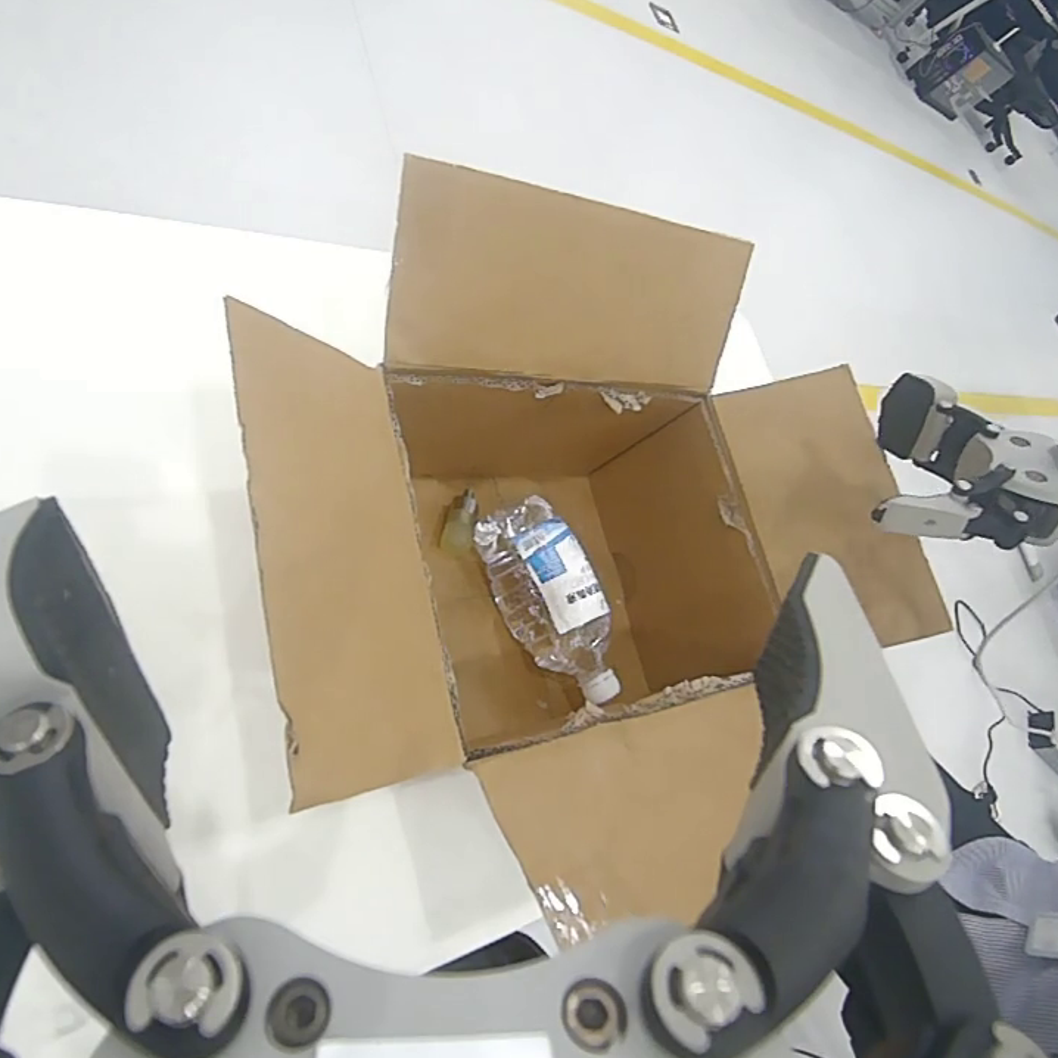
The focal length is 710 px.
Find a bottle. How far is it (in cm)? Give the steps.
Position in the image: (547, 590)
Edges: (508, 626), (598, 581)
Apparent size = sqrt((598 - 508)^2 + (626 - 581)^2) = 101 px
Real size: about 8.3 cm
Distance from the camera = focal length * real size / apparent size = 710 * 8.3 / 101 = 58.3 cm
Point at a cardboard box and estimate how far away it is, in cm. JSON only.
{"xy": [553, 330], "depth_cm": 47.3}
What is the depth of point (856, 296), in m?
2.767
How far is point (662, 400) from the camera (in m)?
0.563
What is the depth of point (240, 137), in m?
1.428
